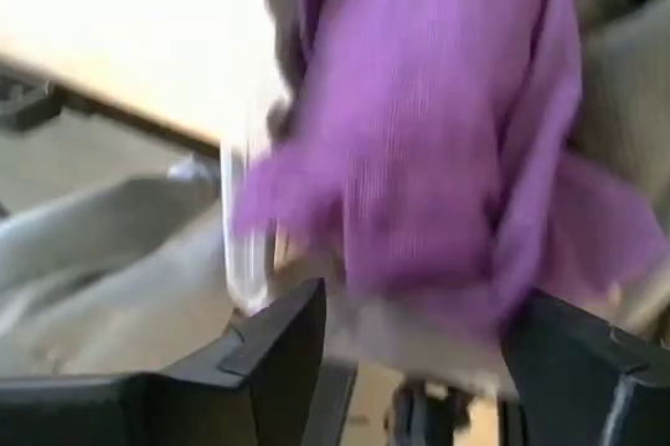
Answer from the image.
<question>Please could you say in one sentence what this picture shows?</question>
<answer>It shows a blurry close-up of a purple cloth near the black jaws of a gripper, with a pale plastic edge behind it.</answer>
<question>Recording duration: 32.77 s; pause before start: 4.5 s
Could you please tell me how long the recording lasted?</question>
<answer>32.77 s</answer>
<question>fingers -> the purple towel near (x=443, y=148): lateral, vertical, depth, in cm? Just the number. Positive means right and down and forward.</question>
<answer>[0.6, -3.9, 0.0]</answer>
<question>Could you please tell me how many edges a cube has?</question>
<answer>A cube has 12 edges.</answer>
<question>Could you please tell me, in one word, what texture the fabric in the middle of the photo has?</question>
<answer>Ribbed</answer>
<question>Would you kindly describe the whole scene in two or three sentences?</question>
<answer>A purple cloth with folds fills much of the middle of a blurry view, with dark gripper jaws along the bottom edge. Behind it is a pale, rounded plastic edge, and a bright surface is at the upper left. Grey fabric that looks like clothing is visible on the left side.</answer>
